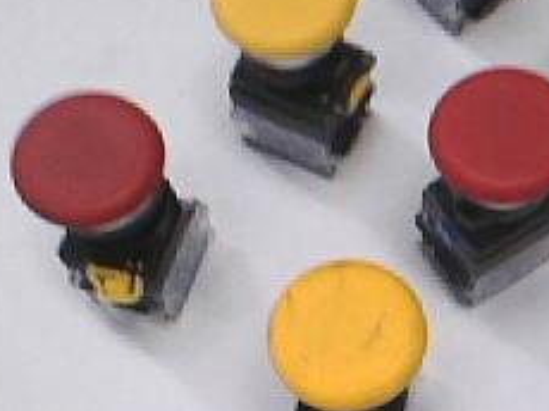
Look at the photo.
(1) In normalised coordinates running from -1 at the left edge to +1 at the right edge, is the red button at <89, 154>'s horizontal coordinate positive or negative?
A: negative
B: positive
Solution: A
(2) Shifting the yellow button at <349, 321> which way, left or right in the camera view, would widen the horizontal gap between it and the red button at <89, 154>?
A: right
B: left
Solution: A
